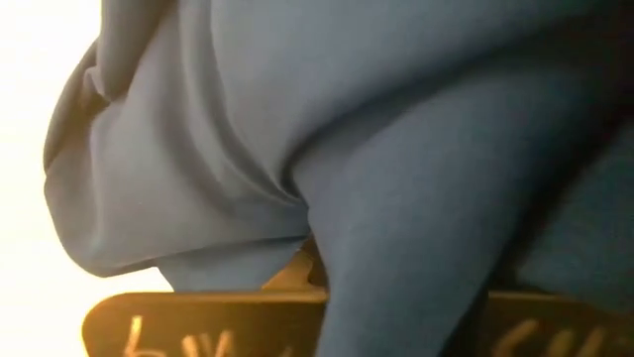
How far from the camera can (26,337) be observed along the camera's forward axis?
0.256 m

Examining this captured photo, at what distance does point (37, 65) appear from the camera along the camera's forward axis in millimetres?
267

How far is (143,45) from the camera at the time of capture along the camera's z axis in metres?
0.102

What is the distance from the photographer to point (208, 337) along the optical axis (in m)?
0.034

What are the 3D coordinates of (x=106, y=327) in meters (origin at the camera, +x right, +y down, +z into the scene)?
(-0.023, 0.017, 0.035)

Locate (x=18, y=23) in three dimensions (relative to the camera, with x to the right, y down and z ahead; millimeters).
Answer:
(-251, -132, 268)

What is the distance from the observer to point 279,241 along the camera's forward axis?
115 millimetres

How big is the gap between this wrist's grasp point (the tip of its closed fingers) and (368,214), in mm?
59

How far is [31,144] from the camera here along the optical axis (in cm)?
26.4

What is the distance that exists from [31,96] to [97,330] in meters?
0.328

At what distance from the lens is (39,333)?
10.10 inches

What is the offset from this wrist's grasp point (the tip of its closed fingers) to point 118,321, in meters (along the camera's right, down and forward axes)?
(-0.031, -0.004, -0.076)

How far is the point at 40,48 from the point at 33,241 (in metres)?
0.162

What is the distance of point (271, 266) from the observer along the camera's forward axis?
0.378ft

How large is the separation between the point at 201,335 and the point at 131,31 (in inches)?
4.12

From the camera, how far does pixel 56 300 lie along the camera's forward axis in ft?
0.848

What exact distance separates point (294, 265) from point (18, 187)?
0.308 metres

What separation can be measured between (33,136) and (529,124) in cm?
34.6

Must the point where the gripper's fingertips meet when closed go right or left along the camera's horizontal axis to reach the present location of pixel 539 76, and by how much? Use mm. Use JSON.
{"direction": "right", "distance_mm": 22}

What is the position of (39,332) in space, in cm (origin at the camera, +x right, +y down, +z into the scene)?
(-22.4, 12.4, 25.6)
